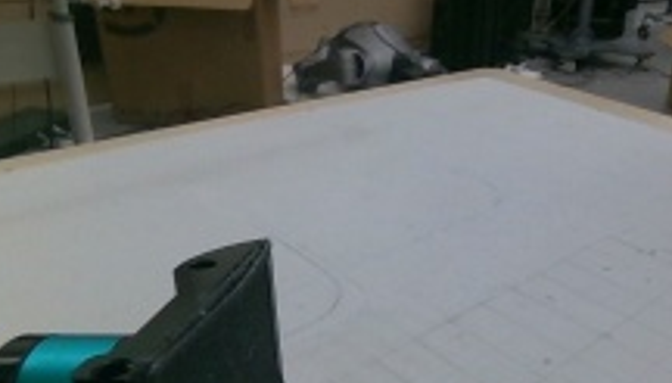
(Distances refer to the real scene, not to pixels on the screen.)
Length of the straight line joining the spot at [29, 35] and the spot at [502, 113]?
1667 mm
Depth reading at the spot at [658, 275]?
294 mm
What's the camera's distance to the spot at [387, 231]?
340 mm
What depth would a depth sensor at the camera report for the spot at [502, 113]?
527 mm
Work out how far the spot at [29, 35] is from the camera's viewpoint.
1902 mm
